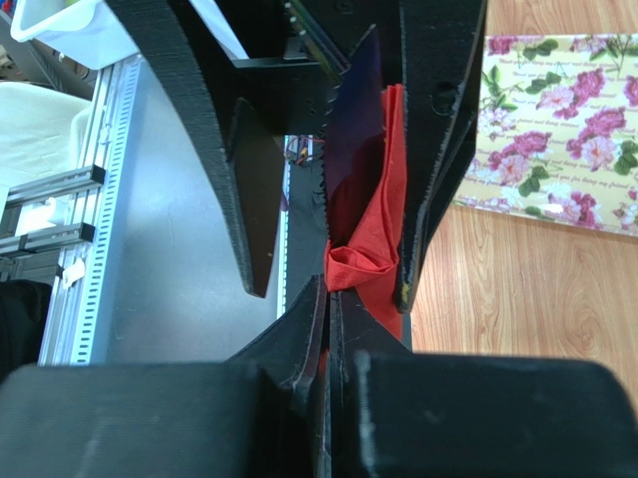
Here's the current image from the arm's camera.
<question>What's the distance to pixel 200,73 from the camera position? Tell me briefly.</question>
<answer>It's about 136 millimeters away.</answer>
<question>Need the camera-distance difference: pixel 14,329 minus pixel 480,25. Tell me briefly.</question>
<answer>by 747 millimeters</answer>
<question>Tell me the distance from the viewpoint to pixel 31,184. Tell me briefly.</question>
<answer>I'd say 866 millimeters.</answer>
